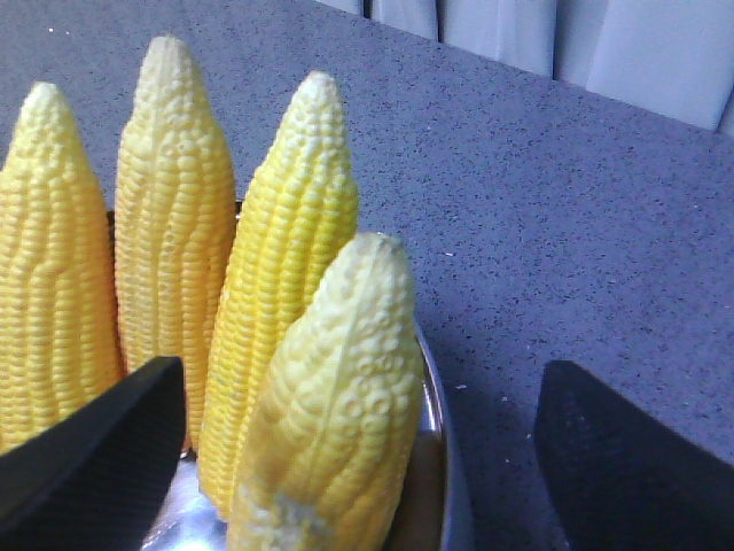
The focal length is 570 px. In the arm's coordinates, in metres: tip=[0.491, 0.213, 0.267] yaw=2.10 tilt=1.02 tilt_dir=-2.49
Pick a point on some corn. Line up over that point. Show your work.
Corn: pixel (60, 352)
Going straight down, the gripper lands at: (377, 423)
Gap right in the picture ≈ -0.131 m
Gap up in the picture ≈ 0.053 m
Picture right, in the arm's axes = (cos(yaw), sin(yaw)) = (cos(2.10), sin(2.10)) = (-0.505, 0.863)
Picture up, in the arm's axes = (-sin(yaw), cos(yaw)) = (-0.863, -0.505)
Move = gap right × picture right + gap up × picture up = -0.131 × (-0.505, 0.863) + 0.053 × (-0.863, -0.505) = (0.020, -0.140) m
Goal = tip + move = (0.491, 0.213) + (0.020, -0.140) = (0.511, 0.073) m
Distance to move = √(0.020² + (-0.140)²) = 0.141 m
Lined up before the move (within 0.02 m)? 0.141 ≥ 0.02, so no
